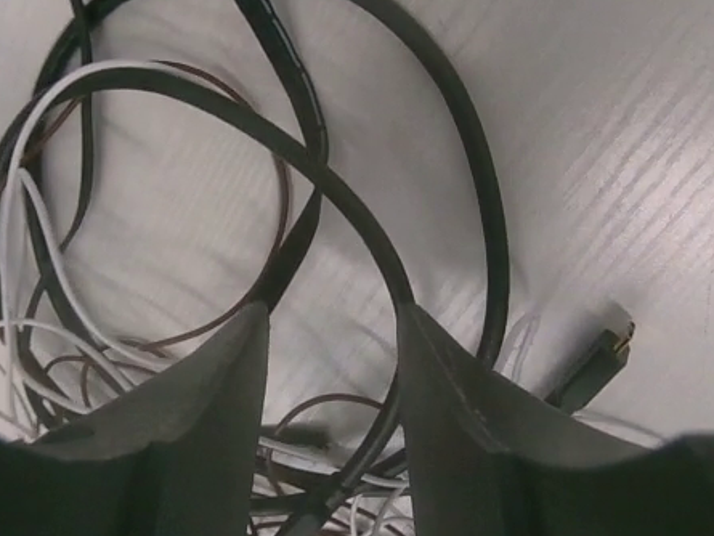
Prompt: Tell me the distance from the viewpoint to pixel (81, 422).
Response: 7.8 cm from the camera.

Prompt: Distance from pixel (640, 151) to pixel (697, 214)?
Response: 2.0 cm

Prompt: Give the depth of pixel (642, 368) relative to the camera.
Response: It's roughly 16.5 cm from the lens.

Prompt: i need the depth for pixel (445, 228)
Response: 16.3 cm or so.

Prompt: What depth does the camera see pixel (77, 161) at?
Response: About 18.2 cm.

Prompt: What depth does the camera see pixel (640, 151) at?
Response: Pixel (640, 151) sits about 14.5 cm away.

Prompt: How far back from the lens is pixel (339, 109)?
Response: Approximately 15.8 cm.

Prompt: What's the 3D distance pixel (339, 109) to pixel (81, 422)?
Response: I'd say 10.4 cm.

